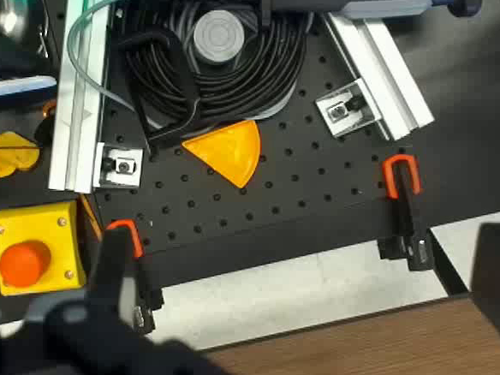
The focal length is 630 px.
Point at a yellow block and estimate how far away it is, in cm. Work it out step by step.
Location: (43, 223)
Endpoints: (31, 206), (43, 291)
Size in the image = √((43 − 31)² + (291 − 206)²) = 86 px
Real size ≈ 7.7 cm
Distance = focal length × real size ÷ size in the image = 630 × 7.7 ÷ 86 = 56.4 cm
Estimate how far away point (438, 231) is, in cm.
124.0
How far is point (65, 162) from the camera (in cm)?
57.0
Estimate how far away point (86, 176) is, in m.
0.571
